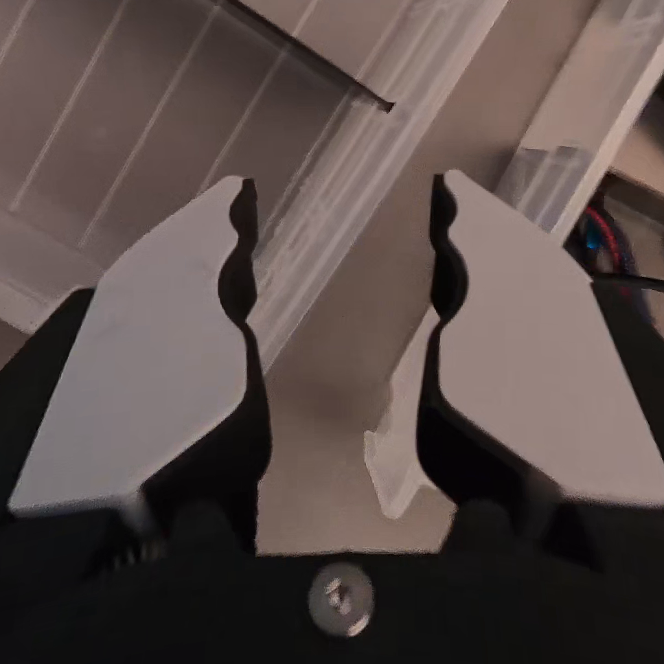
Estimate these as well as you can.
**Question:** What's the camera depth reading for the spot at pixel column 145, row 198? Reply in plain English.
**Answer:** Close to 0.256 m.

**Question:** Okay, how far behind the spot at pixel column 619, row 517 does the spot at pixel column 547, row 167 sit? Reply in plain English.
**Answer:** That's about 0.131 m.

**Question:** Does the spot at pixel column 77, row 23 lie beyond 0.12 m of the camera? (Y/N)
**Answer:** Y

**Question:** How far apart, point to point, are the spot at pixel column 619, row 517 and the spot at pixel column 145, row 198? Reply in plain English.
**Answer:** Roughly 0.240 m in a straight line.

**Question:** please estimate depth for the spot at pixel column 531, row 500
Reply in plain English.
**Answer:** 0.069 m from the camera.

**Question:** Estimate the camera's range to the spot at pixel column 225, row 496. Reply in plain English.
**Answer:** Roughly 0.082 m from the viewpoint.

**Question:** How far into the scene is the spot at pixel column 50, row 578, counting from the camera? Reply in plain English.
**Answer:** Depth: 0.063 m.

